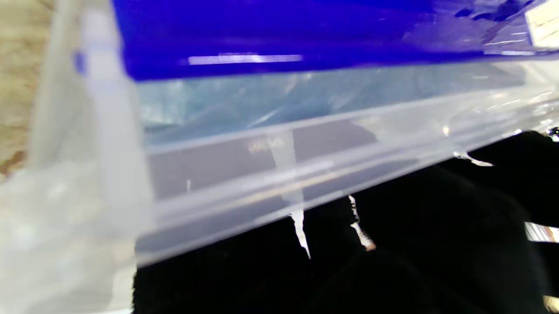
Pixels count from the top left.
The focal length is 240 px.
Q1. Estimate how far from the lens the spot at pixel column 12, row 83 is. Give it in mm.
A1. 71

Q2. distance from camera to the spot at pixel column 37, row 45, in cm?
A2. 6.5

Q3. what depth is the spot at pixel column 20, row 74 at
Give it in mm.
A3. 70

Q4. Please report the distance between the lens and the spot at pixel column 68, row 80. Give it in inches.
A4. 2.9

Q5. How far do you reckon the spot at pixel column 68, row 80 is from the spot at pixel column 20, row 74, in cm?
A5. 1.2

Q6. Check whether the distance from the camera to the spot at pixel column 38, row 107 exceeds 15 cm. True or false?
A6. False.

